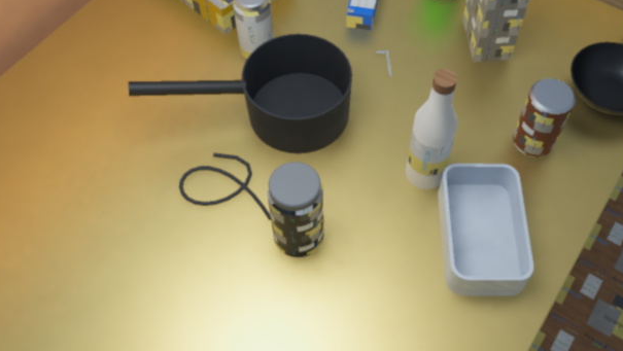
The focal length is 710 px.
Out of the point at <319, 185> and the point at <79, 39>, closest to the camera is the point at <319, 185>.
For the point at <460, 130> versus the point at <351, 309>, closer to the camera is the point at <351, 309>.
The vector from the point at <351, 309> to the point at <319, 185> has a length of 19 cm.
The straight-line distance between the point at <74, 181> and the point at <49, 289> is 18 cm.
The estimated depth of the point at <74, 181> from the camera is 111 cm.
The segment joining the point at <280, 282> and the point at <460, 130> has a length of 39 cm.
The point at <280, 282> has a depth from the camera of 101 cm.
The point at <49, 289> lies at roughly 101 cm from the camera.
